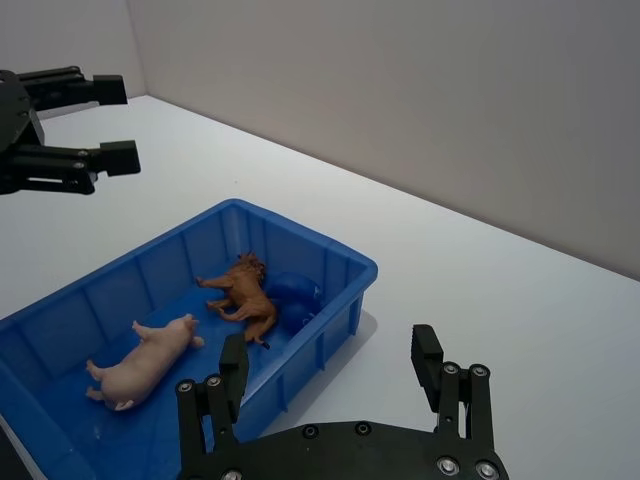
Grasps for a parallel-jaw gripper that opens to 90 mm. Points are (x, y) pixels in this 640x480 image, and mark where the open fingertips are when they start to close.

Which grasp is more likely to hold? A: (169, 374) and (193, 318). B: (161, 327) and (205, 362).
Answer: B

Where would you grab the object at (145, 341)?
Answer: [[124, 347], [180, 378]]

